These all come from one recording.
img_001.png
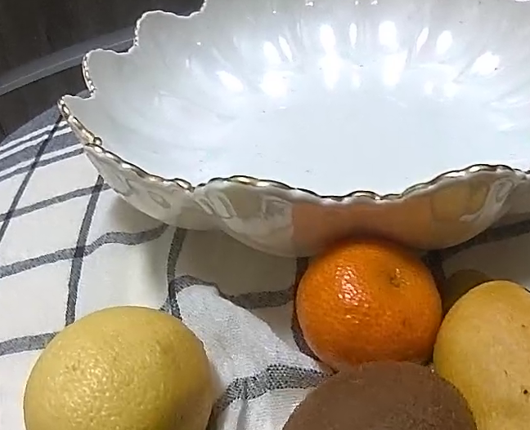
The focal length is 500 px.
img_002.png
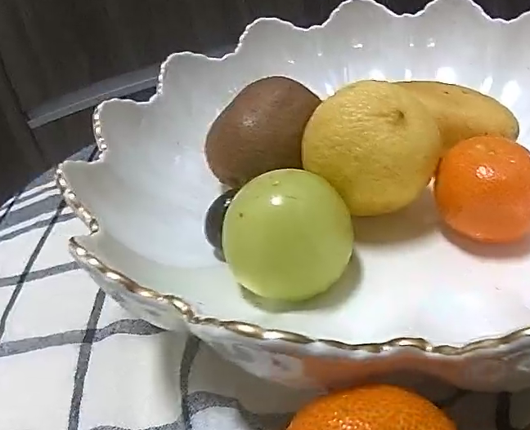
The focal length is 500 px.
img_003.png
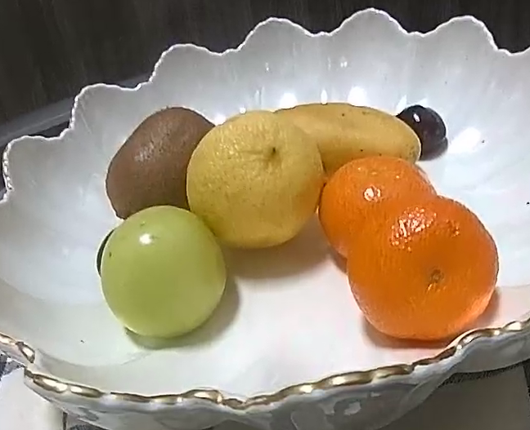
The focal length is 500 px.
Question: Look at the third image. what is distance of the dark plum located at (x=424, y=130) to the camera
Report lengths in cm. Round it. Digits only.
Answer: 25

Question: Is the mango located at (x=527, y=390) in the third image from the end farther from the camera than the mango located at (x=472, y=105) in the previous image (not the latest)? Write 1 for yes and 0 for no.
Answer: 0

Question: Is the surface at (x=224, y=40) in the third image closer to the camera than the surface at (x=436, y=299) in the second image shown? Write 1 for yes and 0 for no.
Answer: 0

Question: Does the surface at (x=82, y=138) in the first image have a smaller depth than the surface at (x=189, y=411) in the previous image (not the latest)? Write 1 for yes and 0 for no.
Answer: 0

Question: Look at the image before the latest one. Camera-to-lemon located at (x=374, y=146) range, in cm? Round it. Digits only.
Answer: 18

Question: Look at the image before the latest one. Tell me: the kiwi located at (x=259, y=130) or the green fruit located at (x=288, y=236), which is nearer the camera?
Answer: green fruit

